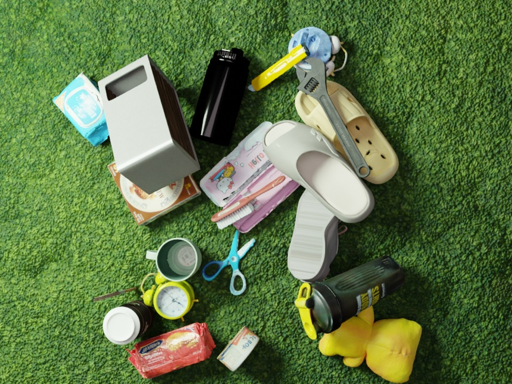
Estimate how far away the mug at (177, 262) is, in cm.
109.7
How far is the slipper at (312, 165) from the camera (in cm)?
104.7
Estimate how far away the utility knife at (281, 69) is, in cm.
111.5
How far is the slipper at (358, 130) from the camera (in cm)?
109.9
